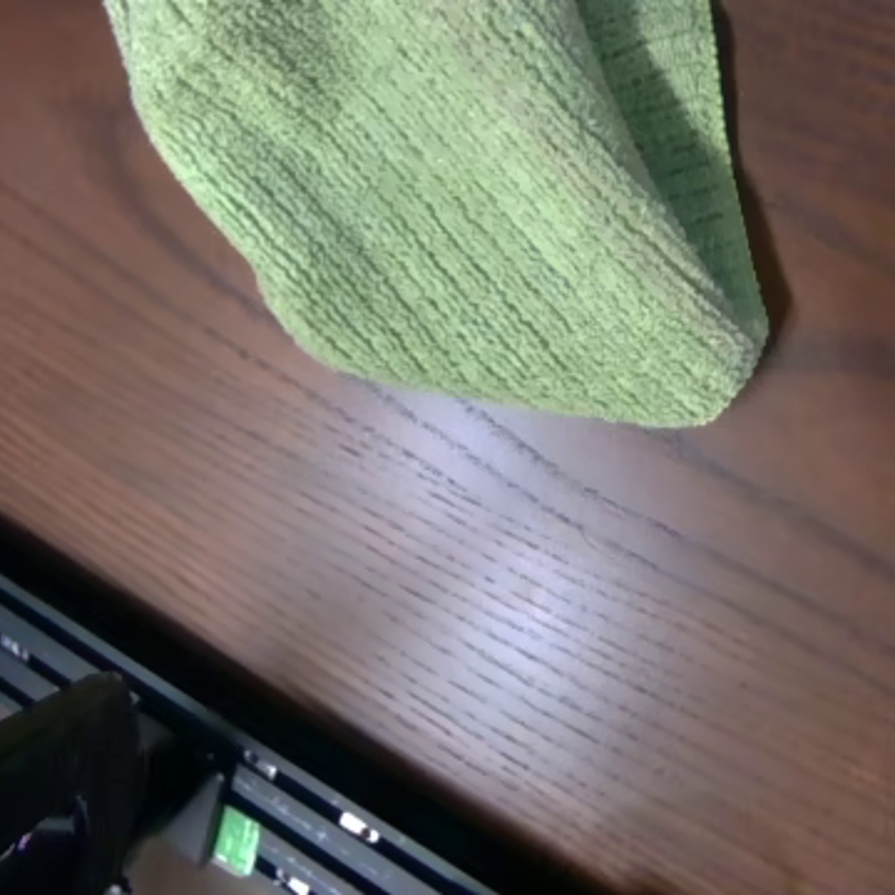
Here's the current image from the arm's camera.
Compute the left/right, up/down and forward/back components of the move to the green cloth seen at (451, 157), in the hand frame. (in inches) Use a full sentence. Reaching the green cloth means the fingers travel 0.7 in to the left, 2.1 in up and 5.3 in forward.
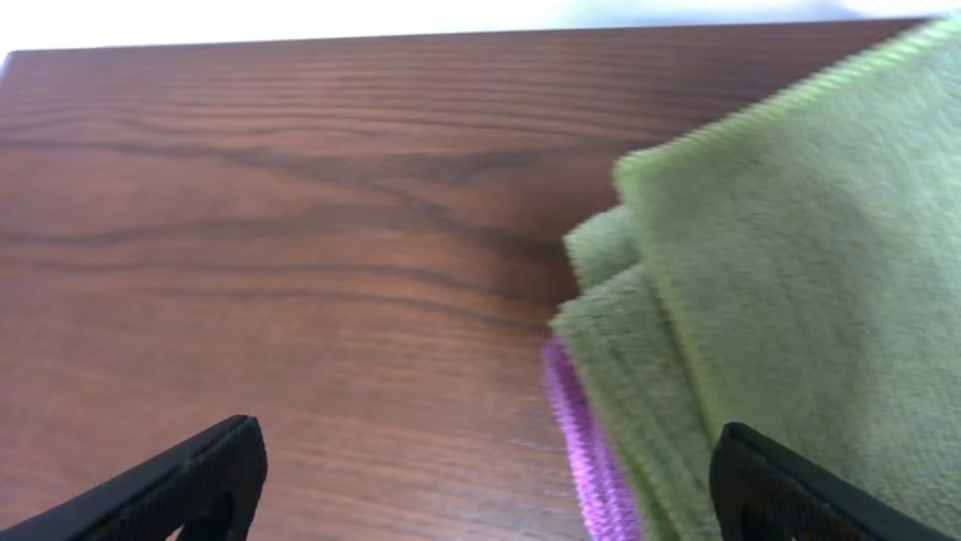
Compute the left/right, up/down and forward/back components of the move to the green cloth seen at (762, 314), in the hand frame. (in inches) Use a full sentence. Reaching the green cloth seen at (762, 314) means the fingers travel 2.6 in to the right, 0.5 in up and 1.0 in forward.
